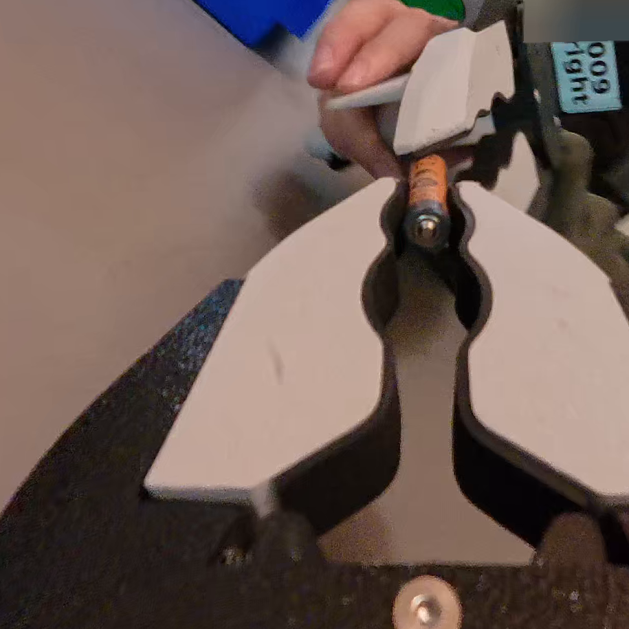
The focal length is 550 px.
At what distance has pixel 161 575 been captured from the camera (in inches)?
2.54

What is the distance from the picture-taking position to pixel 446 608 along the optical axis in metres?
0.05

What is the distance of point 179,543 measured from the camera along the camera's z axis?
0.07m

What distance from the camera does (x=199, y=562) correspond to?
0.06m

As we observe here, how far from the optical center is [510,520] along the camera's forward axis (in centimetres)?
7.4

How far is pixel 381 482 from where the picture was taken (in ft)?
0.26

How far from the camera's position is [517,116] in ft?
0.69

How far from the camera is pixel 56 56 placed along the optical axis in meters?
0.21

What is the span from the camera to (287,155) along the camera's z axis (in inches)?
11.21
